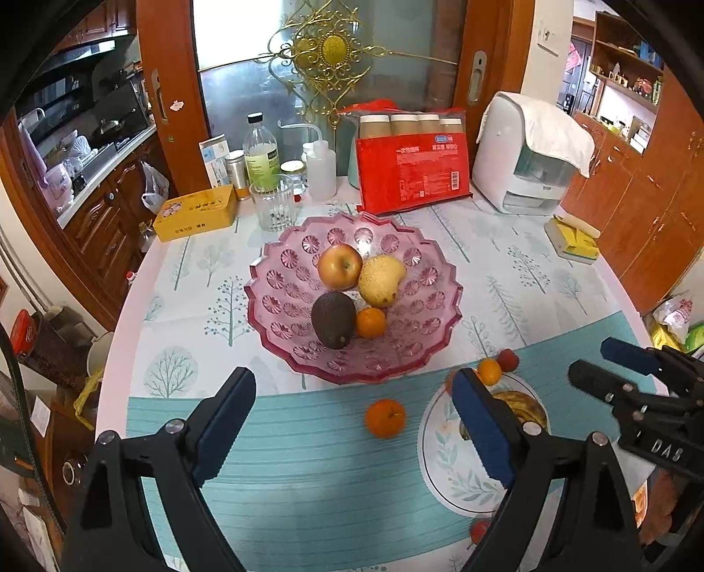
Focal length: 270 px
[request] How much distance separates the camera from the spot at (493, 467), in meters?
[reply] 0.066 meters
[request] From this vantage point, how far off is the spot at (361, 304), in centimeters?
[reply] 39.4 centimeters
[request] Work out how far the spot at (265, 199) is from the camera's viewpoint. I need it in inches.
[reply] 17.5 inches
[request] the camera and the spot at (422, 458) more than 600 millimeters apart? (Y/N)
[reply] N
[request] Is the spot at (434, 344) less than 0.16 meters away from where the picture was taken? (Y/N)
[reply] N
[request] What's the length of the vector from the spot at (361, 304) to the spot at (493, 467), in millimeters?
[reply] 332 millimeters
